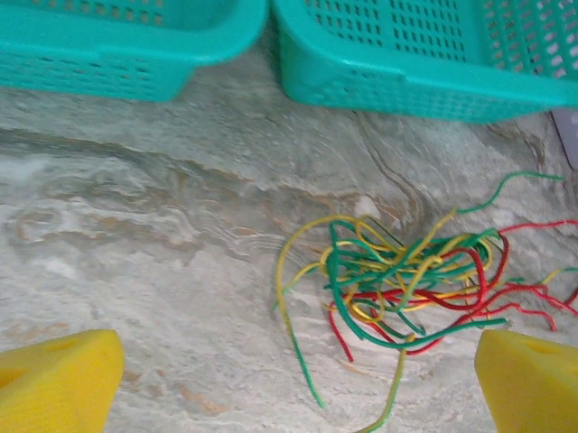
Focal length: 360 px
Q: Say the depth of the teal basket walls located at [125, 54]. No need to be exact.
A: 0.13 meters.
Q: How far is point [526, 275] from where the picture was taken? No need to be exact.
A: 0.30 meters.
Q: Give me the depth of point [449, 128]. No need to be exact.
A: 0.31 meters.
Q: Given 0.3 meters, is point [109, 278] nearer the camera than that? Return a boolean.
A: True
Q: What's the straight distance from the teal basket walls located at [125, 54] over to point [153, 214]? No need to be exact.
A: 0.11 meters.
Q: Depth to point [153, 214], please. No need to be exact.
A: 0.22 meters.
